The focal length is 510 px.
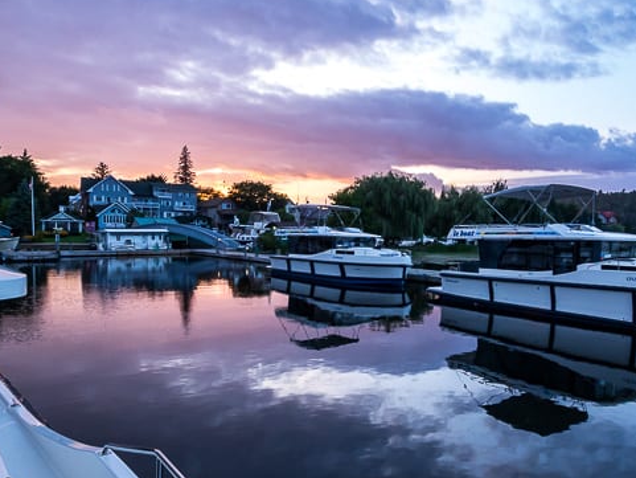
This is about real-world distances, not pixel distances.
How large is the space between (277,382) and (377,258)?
1576cm

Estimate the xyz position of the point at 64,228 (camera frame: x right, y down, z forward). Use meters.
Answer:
(-35.50, -1.29, 79.63)

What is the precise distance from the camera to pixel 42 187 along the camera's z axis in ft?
276

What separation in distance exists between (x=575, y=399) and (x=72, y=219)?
79.7 meters

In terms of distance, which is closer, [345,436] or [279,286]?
[345,436]

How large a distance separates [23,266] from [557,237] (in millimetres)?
43565

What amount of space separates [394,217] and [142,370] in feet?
118

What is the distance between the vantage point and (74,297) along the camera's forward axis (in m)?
27.5

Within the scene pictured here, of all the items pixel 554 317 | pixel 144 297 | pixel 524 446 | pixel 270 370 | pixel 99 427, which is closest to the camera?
pixel 524 446

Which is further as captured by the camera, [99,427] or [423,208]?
[423,208]

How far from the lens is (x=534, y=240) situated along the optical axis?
717 inches

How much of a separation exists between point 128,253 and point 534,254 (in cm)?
4838

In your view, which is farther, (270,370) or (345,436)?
(270,370)

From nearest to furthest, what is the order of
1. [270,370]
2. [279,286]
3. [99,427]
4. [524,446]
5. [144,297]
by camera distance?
[524,446] < [99,427] < [270,370] < [144,297] < [279,286]

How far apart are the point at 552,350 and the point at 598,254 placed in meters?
5.83

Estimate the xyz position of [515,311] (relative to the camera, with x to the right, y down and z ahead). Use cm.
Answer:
(786, 290, 1918)

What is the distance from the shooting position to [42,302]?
25.8m

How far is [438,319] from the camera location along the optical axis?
19398 mm

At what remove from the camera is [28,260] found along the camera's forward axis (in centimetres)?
5067

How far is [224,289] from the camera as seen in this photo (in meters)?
30.9

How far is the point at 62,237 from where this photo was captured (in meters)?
72.0

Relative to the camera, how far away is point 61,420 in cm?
974

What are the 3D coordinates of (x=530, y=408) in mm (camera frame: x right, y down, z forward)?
(4174, 3320, 9326)
